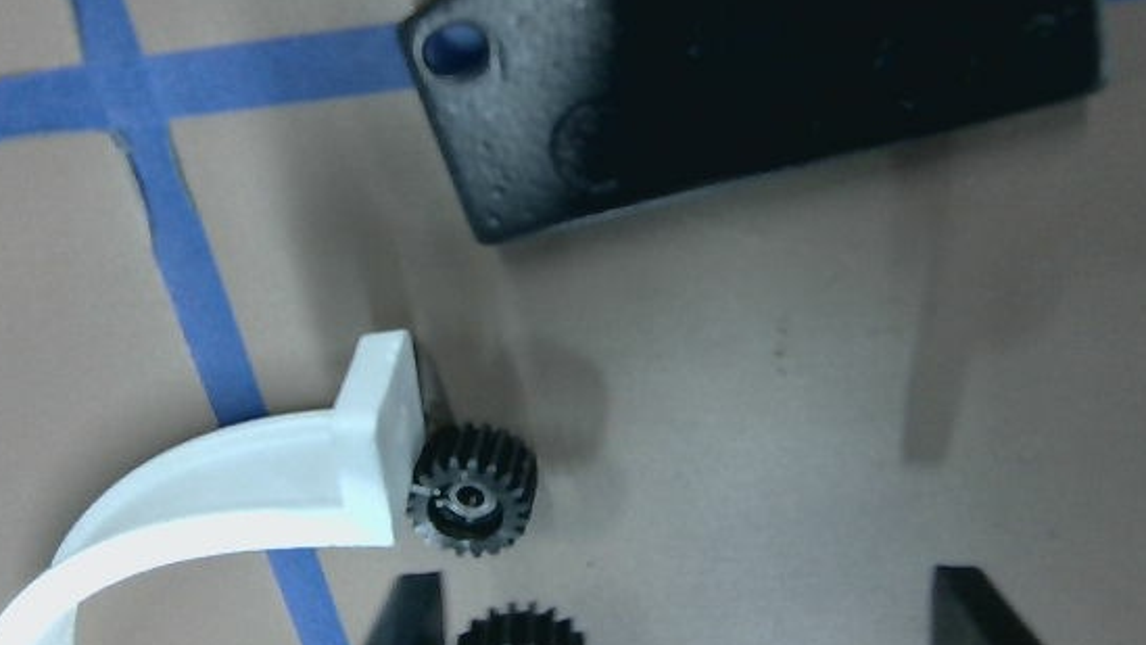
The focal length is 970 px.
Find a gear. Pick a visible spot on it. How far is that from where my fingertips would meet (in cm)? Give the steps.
Where the fingertips would meet: at (683, 605), depth ≈ 16.0 cm
Gear: at (474, 474), depth ≈ 15.9 cm
Ahead = object depth − fingertip depth = 15.9 − 16.0 = -0.1 cm
Right of the fingertips ≈ -3.4 cm
Down from the fingertips ≈ -2.2 cm
Total distance = √(ahead² + right² + down²) = √((-0.1)² + (-3.4)² + (-2.2)²) = 4.1 cm
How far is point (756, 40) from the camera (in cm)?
12.7
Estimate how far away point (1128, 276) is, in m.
0.149
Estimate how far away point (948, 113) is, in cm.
12.9
